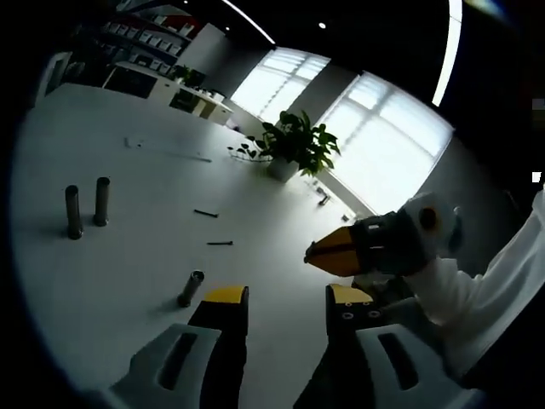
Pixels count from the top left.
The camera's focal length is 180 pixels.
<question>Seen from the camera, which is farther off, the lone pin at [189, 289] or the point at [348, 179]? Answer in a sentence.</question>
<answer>The point at [348, 179] is farther.</answer>
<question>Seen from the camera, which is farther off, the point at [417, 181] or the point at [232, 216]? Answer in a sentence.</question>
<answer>The point at [417, 181] is farther.</answer>
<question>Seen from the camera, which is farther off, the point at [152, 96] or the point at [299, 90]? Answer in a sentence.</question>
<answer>The point at [299, 90] is farther.</answer>
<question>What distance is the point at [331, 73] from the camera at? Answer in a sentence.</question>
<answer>It's 238cm away.</answer>
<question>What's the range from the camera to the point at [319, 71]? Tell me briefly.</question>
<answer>257cm.</answer>
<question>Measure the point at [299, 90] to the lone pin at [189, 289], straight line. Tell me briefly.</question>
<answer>Somewhere around 348cm.</answer>
